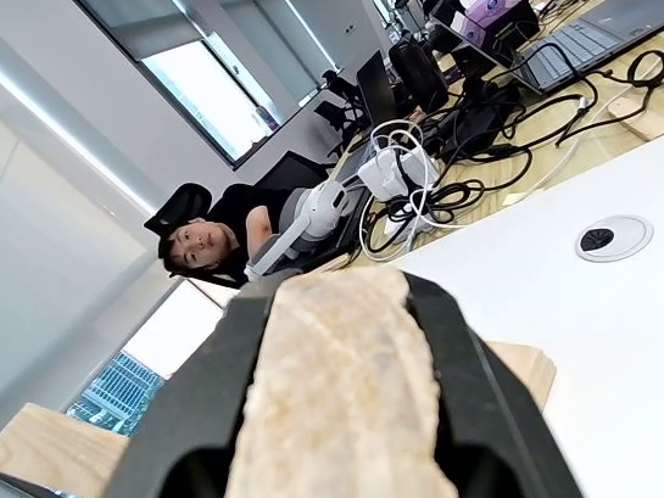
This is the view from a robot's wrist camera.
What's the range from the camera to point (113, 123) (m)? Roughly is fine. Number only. 1.71
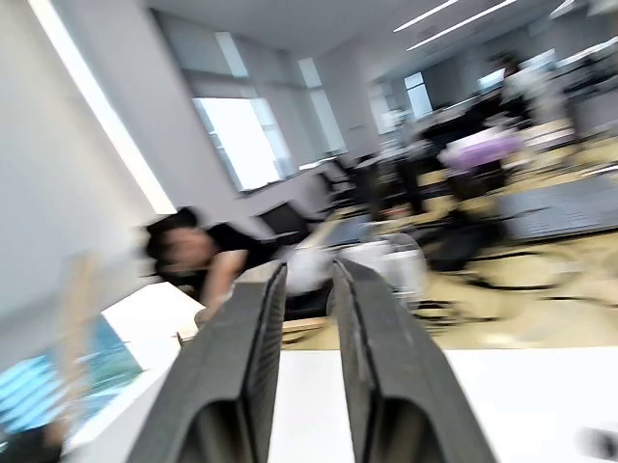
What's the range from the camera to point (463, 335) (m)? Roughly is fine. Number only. 0.43
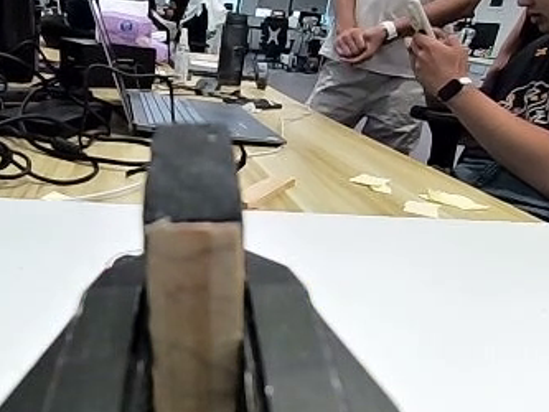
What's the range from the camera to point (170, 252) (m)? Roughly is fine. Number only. 0.06
